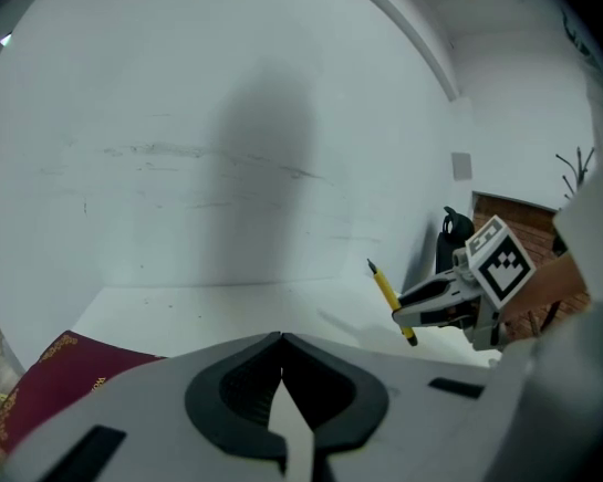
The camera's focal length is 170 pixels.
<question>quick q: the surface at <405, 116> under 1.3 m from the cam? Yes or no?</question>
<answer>yes</answer>
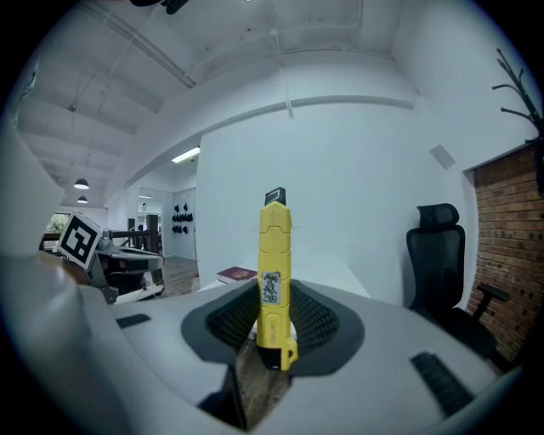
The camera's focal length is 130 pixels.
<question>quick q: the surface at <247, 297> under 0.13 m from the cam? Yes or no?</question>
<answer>yes</answer>
